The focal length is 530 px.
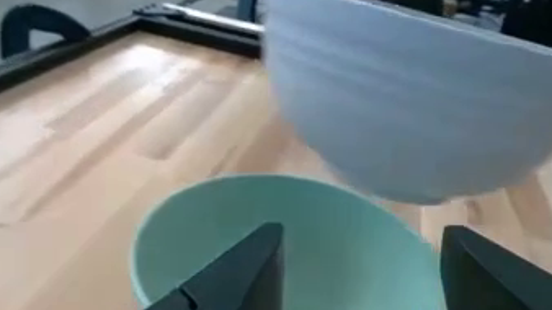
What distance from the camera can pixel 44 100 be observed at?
532 mm

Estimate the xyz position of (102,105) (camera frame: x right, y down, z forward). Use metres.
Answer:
(-0.170, -0.049, 0.541)

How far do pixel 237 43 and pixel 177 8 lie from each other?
0.15 meters

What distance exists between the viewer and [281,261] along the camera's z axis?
0.325 feet

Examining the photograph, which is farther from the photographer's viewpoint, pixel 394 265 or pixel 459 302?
pixel 394 265

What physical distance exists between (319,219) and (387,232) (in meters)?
0.04

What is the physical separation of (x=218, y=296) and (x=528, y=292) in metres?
0.04

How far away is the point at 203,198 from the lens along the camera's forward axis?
0.27 meters

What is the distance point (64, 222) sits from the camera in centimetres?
36.8

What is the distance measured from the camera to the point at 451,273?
0.311 feet

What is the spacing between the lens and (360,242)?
29.3 cm

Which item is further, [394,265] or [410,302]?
[394,265]

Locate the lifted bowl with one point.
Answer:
[427,98]

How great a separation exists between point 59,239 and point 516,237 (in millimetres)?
353

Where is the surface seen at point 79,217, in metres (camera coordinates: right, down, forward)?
(-0.134, 0.043, 0.376)

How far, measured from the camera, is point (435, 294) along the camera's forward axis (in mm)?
241

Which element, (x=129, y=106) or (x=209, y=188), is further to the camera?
(x=129, y=106)

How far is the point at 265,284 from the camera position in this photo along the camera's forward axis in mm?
87
